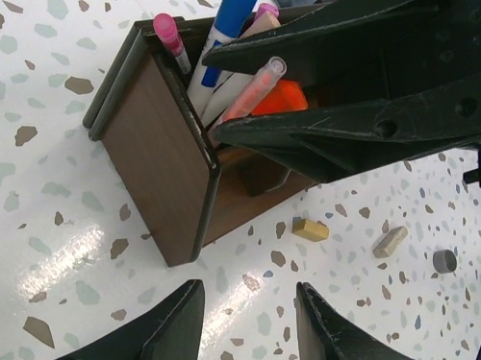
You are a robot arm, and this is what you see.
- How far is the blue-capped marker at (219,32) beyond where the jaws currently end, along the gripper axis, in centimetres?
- approx. 13.6 centimetres
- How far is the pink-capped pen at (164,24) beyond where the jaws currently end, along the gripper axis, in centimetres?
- approx. 10.3 centimetres
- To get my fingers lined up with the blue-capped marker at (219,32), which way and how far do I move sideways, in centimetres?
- left by 1.8 centimetres
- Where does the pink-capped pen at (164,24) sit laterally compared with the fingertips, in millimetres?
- left by 40 millimetres
